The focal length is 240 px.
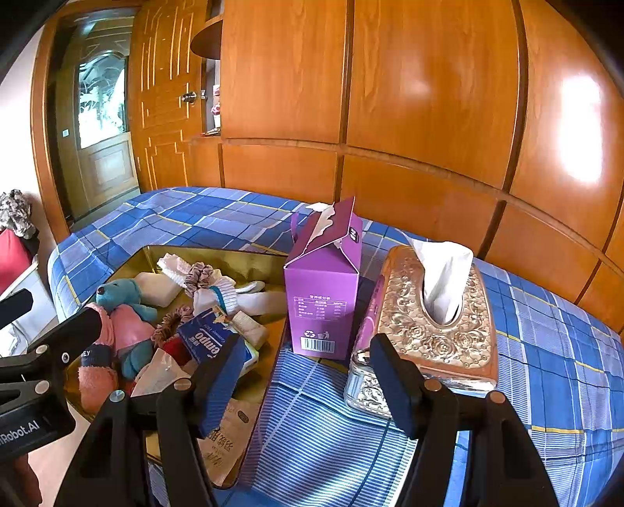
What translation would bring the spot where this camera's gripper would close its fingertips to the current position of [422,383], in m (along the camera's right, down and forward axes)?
(0.041, 0.003, -0.057)

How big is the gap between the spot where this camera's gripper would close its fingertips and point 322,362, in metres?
0.132

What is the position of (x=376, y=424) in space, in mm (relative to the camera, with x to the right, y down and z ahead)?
(67, 144, 189)

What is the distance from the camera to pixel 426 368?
13.5 centimetres

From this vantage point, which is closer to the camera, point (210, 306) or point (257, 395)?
point (257, 395)

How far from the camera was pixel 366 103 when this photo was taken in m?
0.407

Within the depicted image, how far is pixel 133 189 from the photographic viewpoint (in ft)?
8.752

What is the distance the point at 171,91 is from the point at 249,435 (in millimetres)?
1669

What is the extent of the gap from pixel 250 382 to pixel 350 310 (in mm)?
125

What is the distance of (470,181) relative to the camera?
392mm

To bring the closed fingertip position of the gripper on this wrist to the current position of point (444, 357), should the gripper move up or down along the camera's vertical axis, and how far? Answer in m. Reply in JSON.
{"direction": "down", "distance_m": 0.022}

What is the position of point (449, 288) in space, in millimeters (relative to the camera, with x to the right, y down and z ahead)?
(120, 13, 176)

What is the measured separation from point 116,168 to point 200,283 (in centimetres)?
359.6

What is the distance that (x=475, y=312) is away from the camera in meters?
0.165

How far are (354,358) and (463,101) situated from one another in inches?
19.90

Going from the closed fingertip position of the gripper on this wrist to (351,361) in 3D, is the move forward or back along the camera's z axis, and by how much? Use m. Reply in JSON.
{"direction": "forward", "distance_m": 0.034}

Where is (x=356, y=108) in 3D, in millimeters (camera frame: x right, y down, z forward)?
(108, -354, 422)

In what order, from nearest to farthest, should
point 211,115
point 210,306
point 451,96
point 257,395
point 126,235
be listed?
point 257,395 → point 210,306 → point 451,96 → point 126,235 → point 211,115

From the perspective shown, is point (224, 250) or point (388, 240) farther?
point (388, 240)

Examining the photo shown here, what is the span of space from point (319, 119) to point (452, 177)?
323mm

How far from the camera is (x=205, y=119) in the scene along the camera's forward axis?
1059mm

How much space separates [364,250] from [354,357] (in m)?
0.291

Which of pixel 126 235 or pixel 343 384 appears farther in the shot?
pixel 126 235

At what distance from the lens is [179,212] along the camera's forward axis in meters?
0.563

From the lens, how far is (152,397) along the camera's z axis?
0.065m

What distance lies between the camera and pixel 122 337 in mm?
209

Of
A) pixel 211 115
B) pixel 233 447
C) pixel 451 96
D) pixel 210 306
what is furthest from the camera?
pixel 211 115
